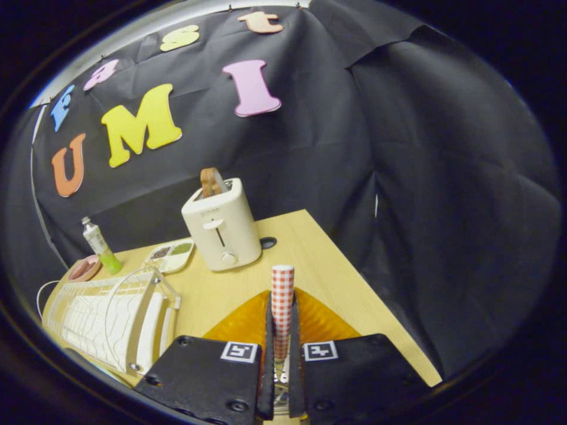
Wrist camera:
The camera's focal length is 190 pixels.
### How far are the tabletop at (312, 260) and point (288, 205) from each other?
15.1 in or so.

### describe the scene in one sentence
A gripper holds a red-and-white checkered item over a light wood table with a kitchen appliance, a wire rack and a bottle, in front of a black cloth backdrop with colorful letters.

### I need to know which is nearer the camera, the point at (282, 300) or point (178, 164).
It's the point at (282, 300).

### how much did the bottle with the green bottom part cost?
Can't tell its price from the photo.

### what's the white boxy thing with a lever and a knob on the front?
It's a toaster with bread sticking out of the top.

